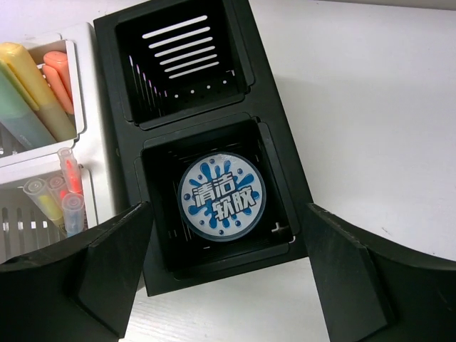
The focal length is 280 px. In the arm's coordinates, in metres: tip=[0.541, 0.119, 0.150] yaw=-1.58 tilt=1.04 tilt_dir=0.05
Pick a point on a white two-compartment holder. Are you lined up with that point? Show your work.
White two-compartment holder: pixel (26, 229)
Spot straight below the gripper: (232, 211)
Error right in the image ≈ -0.158 m
Error up in the image ≈ -0.012 m
Image right, in the arm's axes = (cos(yaw), sin(yaw)) = (cos(-1.58), sin(-1.58)) = (-0.009, -1.000)
Image up, in the arm's axes = (-sin(yaw), cos(yaw)) = (1.000, -0.009)
Move = error right × image right + error up × image up = -0.158 × (-0.009, -1.000) + (-0.012) × (1.000, -0.009) = (-0.011, 0.158) m
New position = tip + move = (0.541, 0.119) + (-0.011, 0.158) = (0.530, 0.277) m
Distance to move = √((-0.011)² + 0.158²) = 0.158 m
Lined up (within 0.02 m)? 0.158 ≥ 0.02, so no
